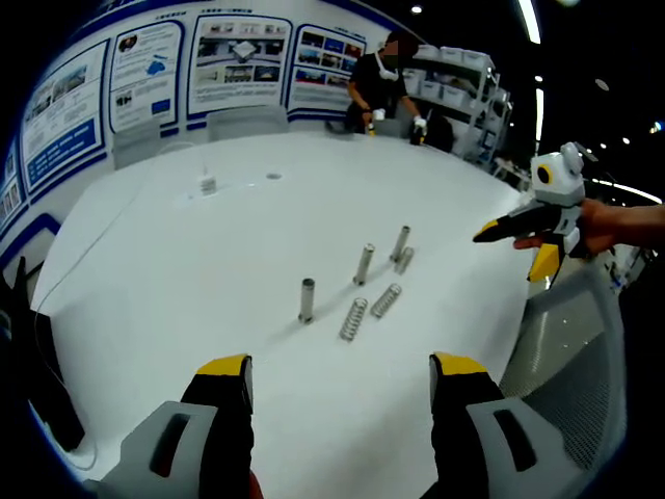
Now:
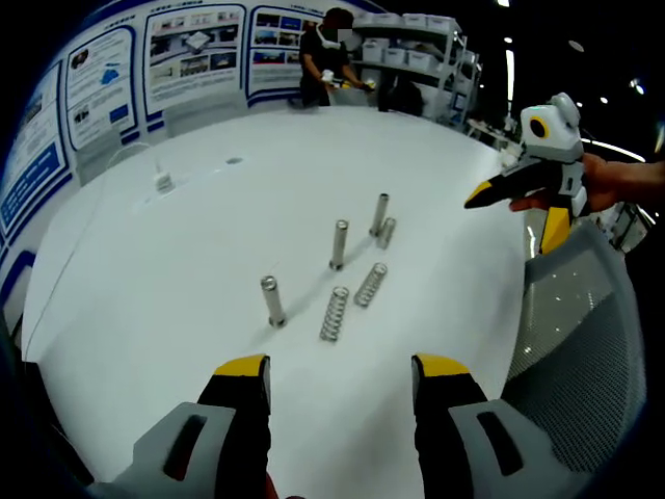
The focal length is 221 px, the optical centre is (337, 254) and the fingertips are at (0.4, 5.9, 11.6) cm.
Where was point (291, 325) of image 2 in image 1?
[316, 324]
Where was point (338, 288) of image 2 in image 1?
[359, 299]
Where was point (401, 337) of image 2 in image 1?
[410, 347]
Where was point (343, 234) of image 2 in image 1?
[369, 255]
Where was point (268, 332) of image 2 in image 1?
[296, 326]
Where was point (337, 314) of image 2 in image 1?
[355, 319]
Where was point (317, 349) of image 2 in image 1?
[336, 347]
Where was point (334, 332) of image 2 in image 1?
[351, 333]
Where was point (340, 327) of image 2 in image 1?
[357, 330]
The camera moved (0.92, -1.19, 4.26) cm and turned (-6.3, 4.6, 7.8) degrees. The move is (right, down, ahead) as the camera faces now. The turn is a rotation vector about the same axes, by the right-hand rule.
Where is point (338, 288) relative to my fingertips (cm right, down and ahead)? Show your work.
Match in image 1: (359, 299)
Lens distortion: small
Corrected for the turn = (359, 299) rotated by (6.3, -4.6, -7.8) degrees = (345, 272)
Shift in y = 272 - 288 = -16 px
Pixels from centre = 272 - 254 = 18 px
Depth = (focal length × move down - pixels from centre × move ahead) / shift = (221 × (-1.19) - 18 × 4.26) / (-16) = (-262.99 - 76.68) / (-16) = -339.67 / (-16) = 21.2 cm
Right of the camera = (x - centre x) × depth / focal length = (338 - 337) × 21.2 / 221 = 0.1 cm
Down from the camera = (y - centre y) × depth / focal length = (288 - 254) × 21.2 / 221 = 3.3 cm
From the fingertips = (right, down, depth) - fingertips = (0.1, 3.3, 21.2) - (0.4, 5.9, 11.6) = (-0.3, -2.6, 9.6) cm
Is that point where the fingertips would close? no
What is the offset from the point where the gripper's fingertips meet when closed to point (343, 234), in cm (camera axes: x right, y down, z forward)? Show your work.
Match in image 1: (369, 255)
Lens distortion: small
Corrected for the turn = (369, 255) rotated by (6.3, -4.6, -7.8) degrees = (349, 228)
Shift in x = 349 - 343 = 6 px, too small to triangulate
Depth by eye ≈ 20.4 cm
Right of the camera = (x - centre x) × depth / focal length = (343 - 337) × 20.4 / 221 = 0.6 cm
Down from the camera = (y - centre y) × depth / focal length = (234 - 254) × 20.4 / 221 = -1.8 cm
From the fingertips = (right, down, depth) - fingertips = (0.6, -1.8, 20.4) - (0.4, 5.9, 11.6) = (0.2, -7.7, 8.8) cm
Is that point where the fingertips would close? no
